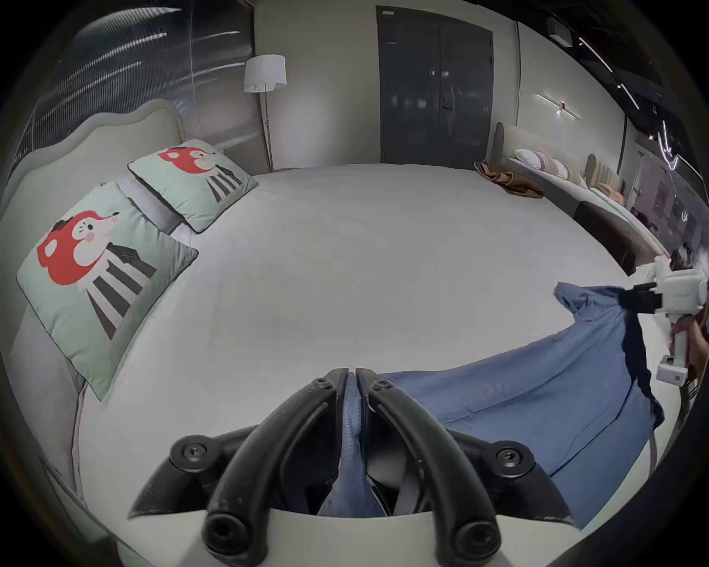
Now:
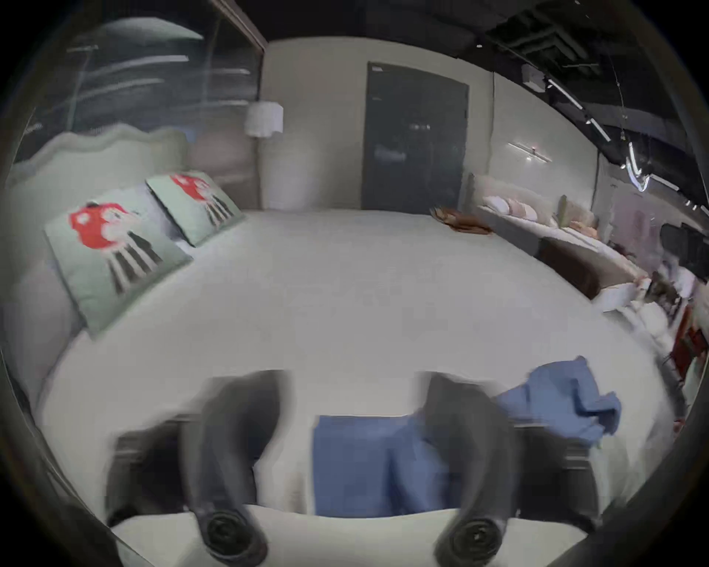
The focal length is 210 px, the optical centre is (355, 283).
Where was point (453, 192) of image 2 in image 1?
[480, 142]
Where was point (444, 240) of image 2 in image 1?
[505, 206]
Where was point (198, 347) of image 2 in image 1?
[239, 424]
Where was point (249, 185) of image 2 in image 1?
[255, 145]
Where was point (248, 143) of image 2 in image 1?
[250, 102]
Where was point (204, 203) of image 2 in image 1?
[204, 176]
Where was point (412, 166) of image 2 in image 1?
[436, 113]
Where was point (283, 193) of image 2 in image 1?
[294, 150]
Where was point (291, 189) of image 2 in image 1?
[303, 145]
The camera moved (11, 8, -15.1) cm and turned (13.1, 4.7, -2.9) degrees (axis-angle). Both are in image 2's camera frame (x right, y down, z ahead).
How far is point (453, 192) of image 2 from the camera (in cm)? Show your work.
Match in image 1: (480, 142)
Lens distortion: too large to triangulate
Depth by eye ≈ 266.0 cm
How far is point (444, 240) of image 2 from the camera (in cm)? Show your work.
Match in image 1: (505, 206)
Lens distortion: too large to triangulate
Depth by eye ≈ 80.5 cm
